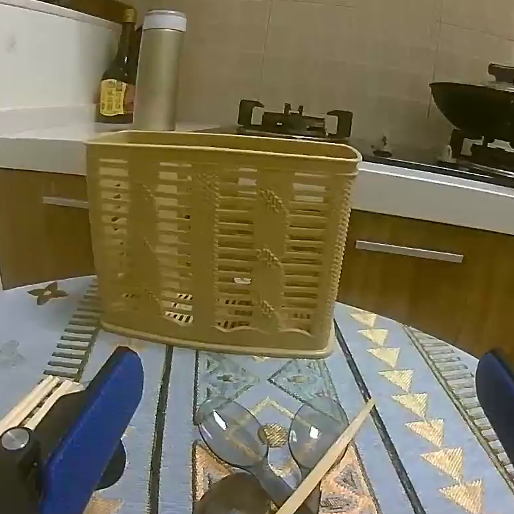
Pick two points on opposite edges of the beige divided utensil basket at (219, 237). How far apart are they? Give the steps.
True span ~ 16.4 cm
Opposite edges: (207, 349), (225, 134)
Span in pixels = sqrt((225 - 207)**2 + (349 - 134)**2) = 216 px
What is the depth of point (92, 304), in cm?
32.1
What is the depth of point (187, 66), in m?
1.017
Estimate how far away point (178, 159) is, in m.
0.238
